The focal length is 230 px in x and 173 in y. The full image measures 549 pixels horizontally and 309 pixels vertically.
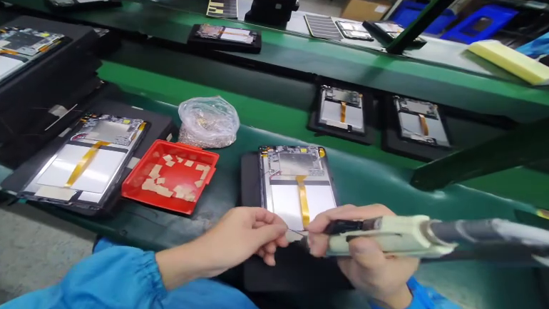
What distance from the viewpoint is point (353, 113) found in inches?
24.27

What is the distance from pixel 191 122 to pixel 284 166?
22.2cm

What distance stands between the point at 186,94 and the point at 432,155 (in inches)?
23.88

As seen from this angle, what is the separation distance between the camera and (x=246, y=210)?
0.292 meters

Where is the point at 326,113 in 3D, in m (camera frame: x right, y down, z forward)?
(0.124, -0.138, 0.591)

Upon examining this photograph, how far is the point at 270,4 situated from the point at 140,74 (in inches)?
25.68

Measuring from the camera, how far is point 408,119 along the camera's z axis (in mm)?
643

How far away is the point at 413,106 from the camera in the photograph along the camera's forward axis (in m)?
0.685

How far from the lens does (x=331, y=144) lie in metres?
0.554

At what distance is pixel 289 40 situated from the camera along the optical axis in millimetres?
810

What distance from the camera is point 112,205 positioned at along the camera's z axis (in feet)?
1.046

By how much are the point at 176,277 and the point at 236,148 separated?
0.311 meters

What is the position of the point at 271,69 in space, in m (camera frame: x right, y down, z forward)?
(-0.012, -0.363, 0.703)

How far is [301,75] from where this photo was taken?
710mm

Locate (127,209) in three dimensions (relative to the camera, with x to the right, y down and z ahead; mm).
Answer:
(-247, 123, 352)

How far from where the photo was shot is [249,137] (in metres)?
0.502
